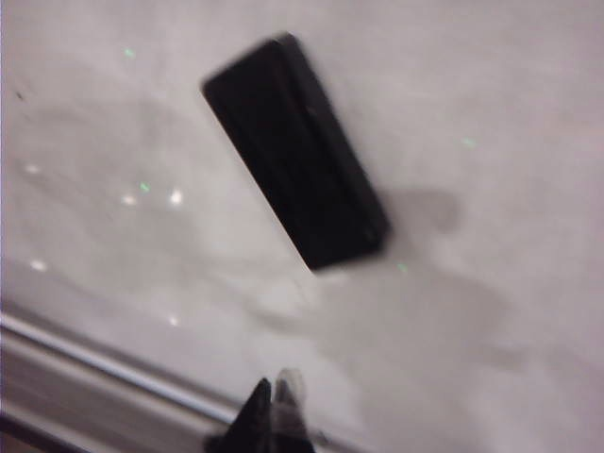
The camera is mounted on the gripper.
Which way, right or left in the image, would the frame rail seen at 104,363 be shoved if the eraser seen at 294,151 were pushed straight into it?
Options: right | left
left
Which side border of the image, right or left, has less space between it and the board seen at 491,141?
Options: left | right
right
If a spotlight sweeping sideways lit the eraser seen at 294,151 first and then the frame rail seen at 104,363, which way was it moving, left or right?
Options: right | left
left
If this image were projected onto a see-through screen, is the board seen at 491,141 on the right or left for viewers on the projector's side?
Options: right | left
right
Suppose the frame rail seen at 104,363 and the eraser seen at 294,151 were shifted, keeping their distances from the camera, so it looked straight through both. Which would be at the back, the frame rail seen at 104,363 or the eraser seen at 294,151?
Options: the frame rail | the eraser
the frame rail
If something moved straight from the lens to each object at the same pace, which trip, to the frame rail seen at 104,363 or the eraser seen at 294,151, would be quicker?
Options: the eraser | the frame rail
the eraser
